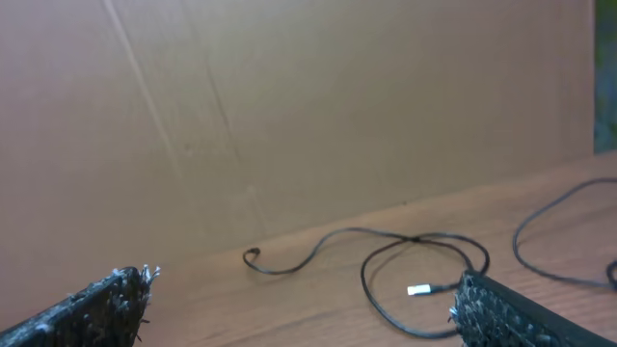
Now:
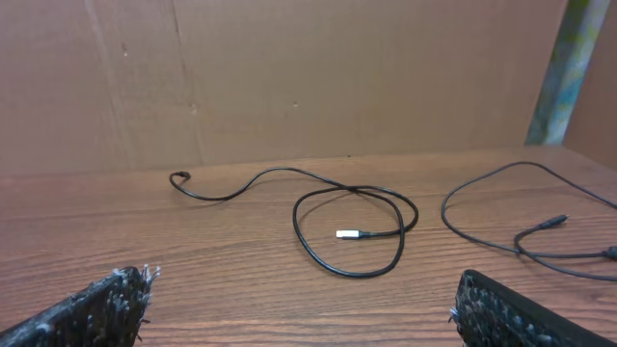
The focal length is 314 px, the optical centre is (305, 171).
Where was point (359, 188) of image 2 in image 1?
[421, 237]
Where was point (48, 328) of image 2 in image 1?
on the gripper
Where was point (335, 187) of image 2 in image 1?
[397, 240]
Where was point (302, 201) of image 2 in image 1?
[368, 261]
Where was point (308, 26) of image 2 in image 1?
[339, 96]
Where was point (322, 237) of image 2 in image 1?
[394, 297]
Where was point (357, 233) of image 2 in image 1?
[428, 288]
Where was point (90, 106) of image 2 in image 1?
[168, 204]
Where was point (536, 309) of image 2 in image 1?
on the gripper
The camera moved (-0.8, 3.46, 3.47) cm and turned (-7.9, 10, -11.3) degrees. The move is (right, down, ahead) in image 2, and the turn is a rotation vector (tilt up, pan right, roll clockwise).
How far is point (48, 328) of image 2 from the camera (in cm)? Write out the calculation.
In image 1: it moves with the camera, so can't triangulate
Depth ≈ 6.0 cm
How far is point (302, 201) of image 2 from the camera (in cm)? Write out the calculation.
In image 1: (368, 261)
Lens distortion: small
Corrected for the turn = (368, 261) rotated by (7.9, -10, 11.3) degrees = (298, 220)
Parallax in y = 220 - 201 = 19 px
Pixels from centre = 220 - 171 = 49 px
Depth = (focal length × move down - pixels from centre × move ahead) / parallax = (314 × 3.46 - 49 × 3.47) / 19 = (1086.44 - 170.03) / 19 = 916.41 / 19 = 48.2 cm
